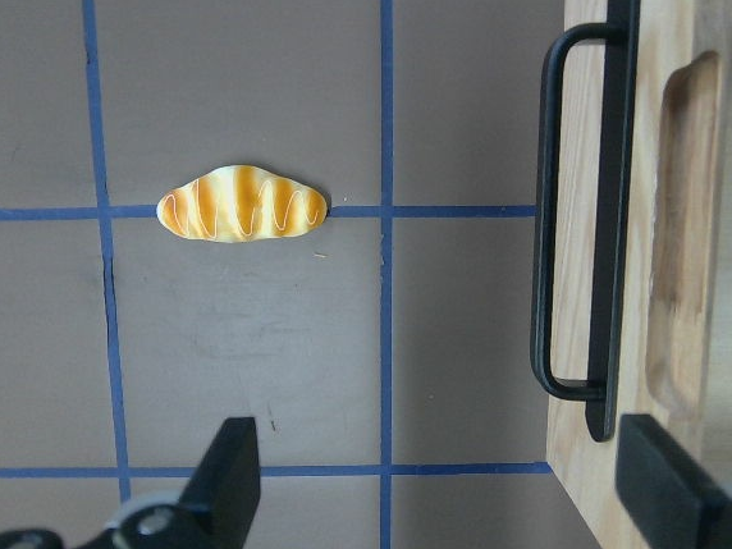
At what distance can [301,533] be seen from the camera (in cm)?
56.5

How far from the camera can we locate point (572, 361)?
32.4 cm

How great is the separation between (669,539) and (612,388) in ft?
0.520

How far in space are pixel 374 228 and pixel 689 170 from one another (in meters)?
0.320

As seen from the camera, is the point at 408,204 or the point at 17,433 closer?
the point at 408,204

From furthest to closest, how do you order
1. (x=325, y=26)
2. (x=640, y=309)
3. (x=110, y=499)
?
(x=110, y=499), (x=325, y=26), (x=640, y=309)

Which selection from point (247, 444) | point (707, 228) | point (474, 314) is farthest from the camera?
point (474, 314)

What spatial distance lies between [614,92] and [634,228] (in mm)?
61

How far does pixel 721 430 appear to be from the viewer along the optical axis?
0.328m

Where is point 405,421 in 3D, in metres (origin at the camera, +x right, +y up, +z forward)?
(0.036, -0.135, 0.546)

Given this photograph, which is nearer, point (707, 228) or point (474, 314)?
point (707, 228)

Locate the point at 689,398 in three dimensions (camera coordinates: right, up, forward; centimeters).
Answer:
(12.3, -4.7, 22.1)

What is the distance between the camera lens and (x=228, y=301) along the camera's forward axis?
20.95 inches

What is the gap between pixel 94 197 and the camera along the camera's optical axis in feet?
1.708

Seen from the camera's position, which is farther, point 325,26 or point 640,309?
point 325,26

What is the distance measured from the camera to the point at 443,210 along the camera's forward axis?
0.515m

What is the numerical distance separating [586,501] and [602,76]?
21.5 centimetres

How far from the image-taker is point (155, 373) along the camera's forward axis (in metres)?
0.544

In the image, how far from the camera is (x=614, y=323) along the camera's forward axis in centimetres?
26.1

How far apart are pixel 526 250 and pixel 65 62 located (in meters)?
0.416

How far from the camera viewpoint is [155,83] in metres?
0.504

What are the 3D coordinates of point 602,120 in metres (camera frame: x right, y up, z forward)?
(0.108, 0.071, 0.271)

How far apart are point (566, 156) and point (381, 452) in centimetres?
33.2
